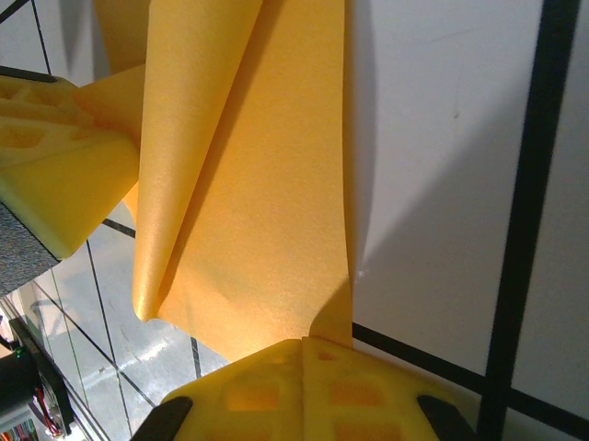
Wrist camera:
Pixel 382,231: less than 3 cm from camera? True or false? False.
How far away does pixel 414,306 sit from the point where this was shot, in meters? About 0.069 m.
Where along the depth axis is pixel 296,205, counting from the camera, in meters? About 0.082 m.
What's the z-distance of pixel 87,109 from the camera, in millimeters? About 113 mm.
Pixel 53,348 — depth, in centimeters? About 36.4 cm.
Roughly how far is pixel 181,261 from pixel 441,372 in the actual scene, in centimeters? About 8.7 cm.
